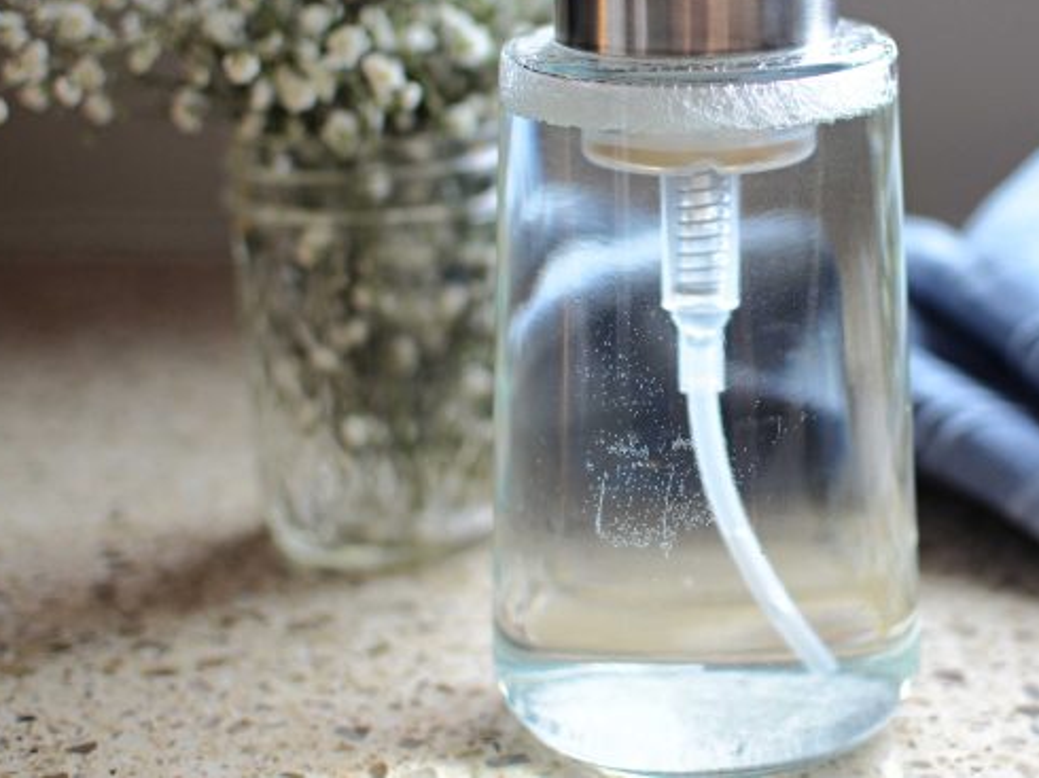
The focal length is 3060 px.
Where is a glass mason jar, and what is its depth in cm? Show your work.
Position in the image: (370, 344)
Edges: (361, 157), (378, 564)
Apparent size = sqrt((378 - 361)^2 + (564 - 157)^2) = 407 px
Physical size ≈ 9.1 cm
Depth = focal length * physical size / apparent size = 3060 * 9.1 / 407 = 68.4 cm
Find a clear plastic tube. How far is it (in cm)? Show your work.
Position in the image: (702, 378)
Edges: (677, 174), (813, 670)
Apparent size = sqrt((813 - 677)^2 + (670 - 174)^2) = 514 px
Physical size ≈ 9.8 cm
Depth = focal length * physical size / apparent size = 3060 * 9.8 / 514 = 58.3 cm
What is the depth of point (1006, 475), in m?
0.689
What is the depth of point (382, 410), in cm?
68.3
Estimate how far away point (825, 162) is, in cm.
58.6
